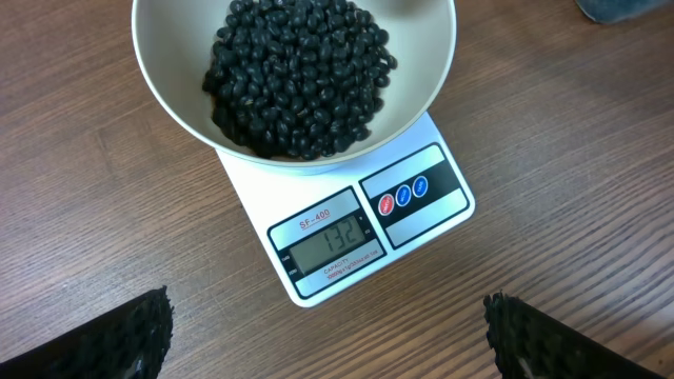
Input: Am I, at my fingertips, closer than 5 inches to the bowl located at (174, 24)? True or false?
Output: False.
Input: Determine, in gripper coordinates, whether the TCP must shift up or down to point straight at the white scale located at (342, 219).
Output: Down.
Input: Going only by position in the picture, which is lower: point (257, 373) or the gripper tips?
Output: Point (257, 373).
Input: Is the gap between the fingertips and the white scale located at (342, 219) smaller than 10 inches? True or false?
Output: True.
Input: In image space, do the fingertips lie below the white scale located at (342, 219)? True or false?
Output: True.
